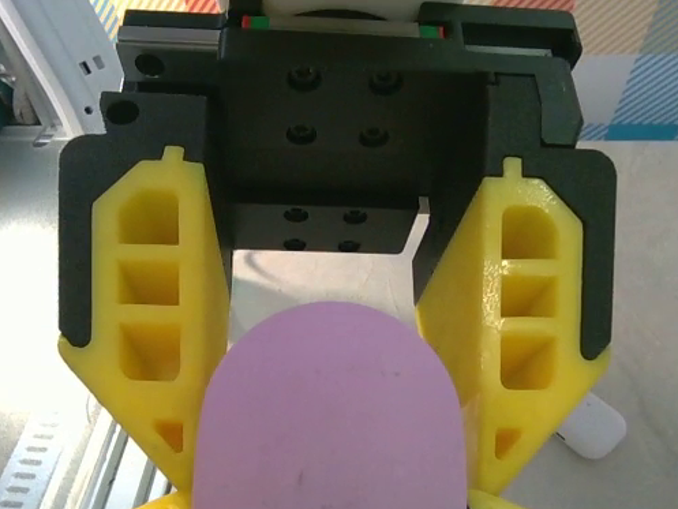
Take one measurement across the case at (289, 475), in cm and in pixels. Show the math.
Real size ~ 3.9 cm
Opposite edges: (194, 475), (465, 475)
Size in pixels = 465 - 194 = 271 px
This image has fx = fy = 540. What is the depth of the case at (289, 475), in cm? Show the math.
Distance = focal length * real size / size in pixels = 540 * 3.9 / 271 = 7.8 cm
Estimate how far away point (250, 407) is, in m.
0.079
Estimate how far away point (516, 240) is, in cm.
10.4
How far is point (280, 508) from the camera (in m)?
0.075
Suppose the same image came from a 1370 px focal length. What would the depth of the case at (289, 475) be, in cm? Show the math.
Distance = focal length * real size / size in pixels = 1370 * 3.9 / 271 = 19.7 cm
